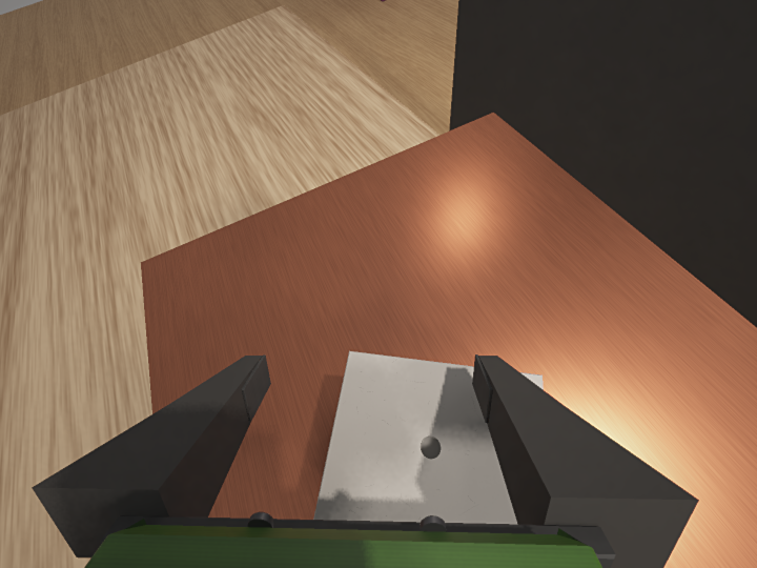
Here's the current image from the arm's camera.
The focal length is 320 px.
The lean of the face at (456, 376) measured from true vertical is 90°.
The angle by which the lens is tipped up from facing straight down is 31°.
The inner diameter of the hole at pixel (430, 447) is 0.8 centimetres.
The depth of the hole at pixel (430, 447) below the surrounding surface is 0.6 centimetres.
